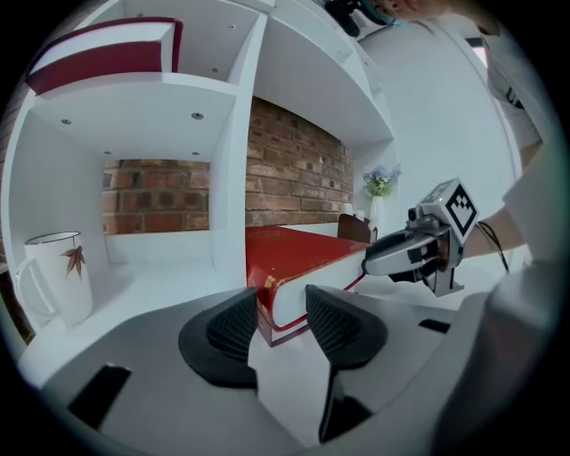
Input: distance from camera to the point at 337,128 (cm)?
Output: About 49.5cm.
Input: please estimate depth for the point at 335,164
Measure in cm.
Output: About 67.7cm.
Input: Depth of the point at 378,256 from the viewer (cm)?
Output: About 14.4cm.
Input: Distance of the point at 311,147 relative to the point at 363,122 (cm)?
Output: About 25.2cm.
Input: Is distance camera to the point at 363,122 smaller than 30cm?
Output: No.
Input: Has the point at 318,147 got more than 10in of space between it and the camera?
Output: Yes.
